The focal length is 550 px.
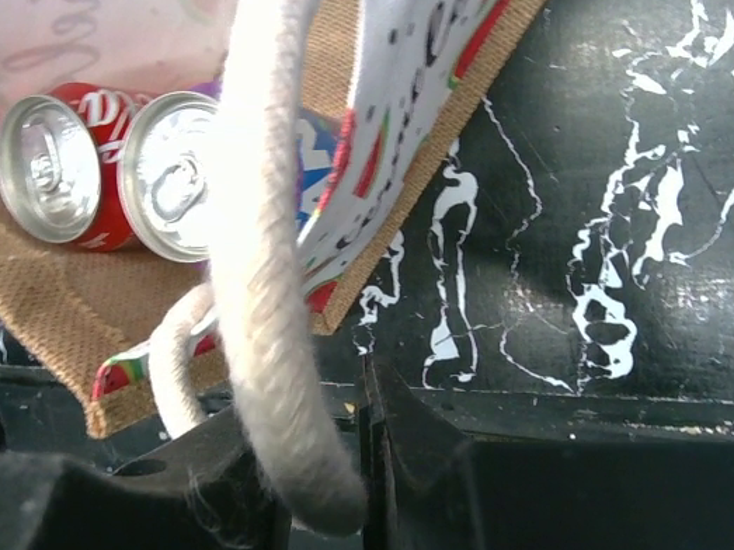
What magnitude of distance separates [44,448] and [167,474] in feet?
1.488

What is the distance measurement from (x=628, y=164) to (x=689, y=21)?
0.181 feet

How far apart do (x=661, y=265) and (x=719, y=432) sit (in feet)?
0.253

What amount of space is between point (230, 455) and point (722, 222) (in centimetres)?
21.8

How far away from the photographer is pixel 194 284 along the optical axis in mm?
229

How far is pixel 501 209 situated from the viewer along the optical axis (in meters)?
0.254

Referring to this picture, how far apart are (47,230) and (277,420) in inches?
6.97

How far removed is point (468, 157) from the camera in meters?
0.256

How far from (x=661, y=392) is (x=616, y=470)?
9.51 inches

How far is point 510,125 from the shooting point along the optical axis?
9.69 inches

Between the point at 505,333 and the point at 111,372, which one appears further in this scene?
the point at 505,333

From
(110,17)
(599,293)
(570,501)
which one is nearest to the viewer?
(570,501)

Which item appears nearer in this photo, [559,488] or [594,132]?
[559,488]

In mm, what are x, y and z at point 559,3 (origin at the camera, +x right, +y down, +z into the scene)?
(78, -110, 230)

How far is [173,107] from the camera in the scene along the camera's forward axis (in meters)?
0.179

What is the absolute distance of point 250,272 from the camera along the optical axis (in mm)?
71

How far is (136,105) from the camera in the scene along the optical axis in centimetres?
20.9

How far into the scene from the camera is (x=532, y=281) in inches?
10.03

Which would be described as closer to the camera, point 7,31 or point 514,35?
point 7,31

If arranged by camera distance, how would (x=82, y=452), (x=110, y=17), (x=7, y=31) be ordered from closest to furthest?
(x=7, y=31), (x=110, y=17), (x=82, y=452)

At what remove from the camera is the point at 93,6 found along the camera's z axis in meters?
0.211

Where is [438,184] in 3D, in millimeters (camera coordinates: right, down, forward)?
(34, -43, 264)

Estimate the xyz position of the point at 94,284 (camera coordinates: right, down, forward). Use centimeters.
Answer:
(-9.8, 0.3, 19.6)
